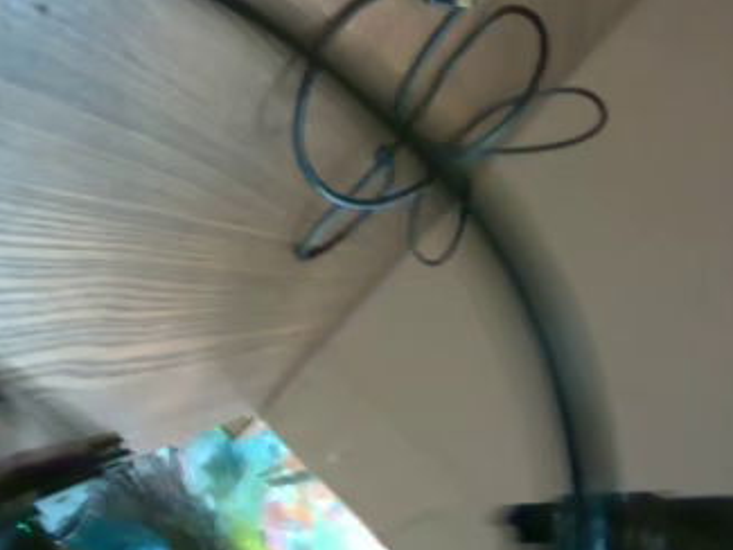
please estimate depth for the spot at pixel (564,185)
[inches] Depth: 34.2 inches.
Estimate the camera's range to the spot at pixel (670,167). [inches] Maybe 33.2 inches.
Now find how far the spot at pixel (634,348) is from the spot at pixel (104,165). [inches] The distance is about 27.4 inches.
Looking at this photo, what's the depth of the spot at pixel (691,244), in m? 0.837 metres.
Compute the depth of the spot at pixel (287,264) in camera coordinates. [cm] The depth is 58.9 centimetres.
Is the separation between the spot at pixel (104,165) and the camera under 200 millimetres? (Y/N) N
